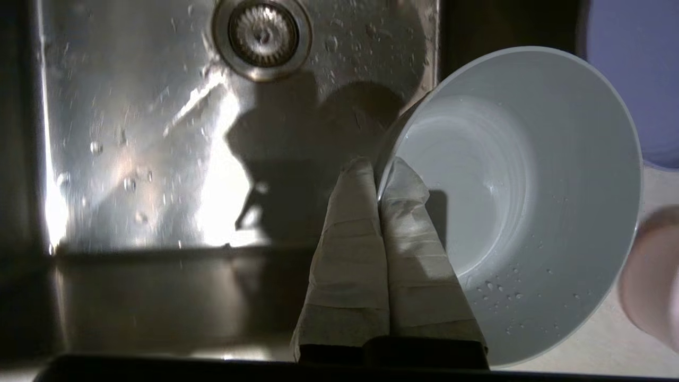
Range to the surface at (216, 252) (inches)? 16 inches
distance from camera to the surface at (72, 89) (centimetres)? 37 centimetres
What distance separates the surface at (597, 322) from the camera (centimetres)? 30 centimetres
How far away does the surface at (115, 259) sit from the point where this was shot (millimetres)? 387 millimetres
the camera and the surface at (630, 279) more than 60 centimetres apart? nope
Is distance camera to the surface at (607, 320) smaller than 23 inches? yep
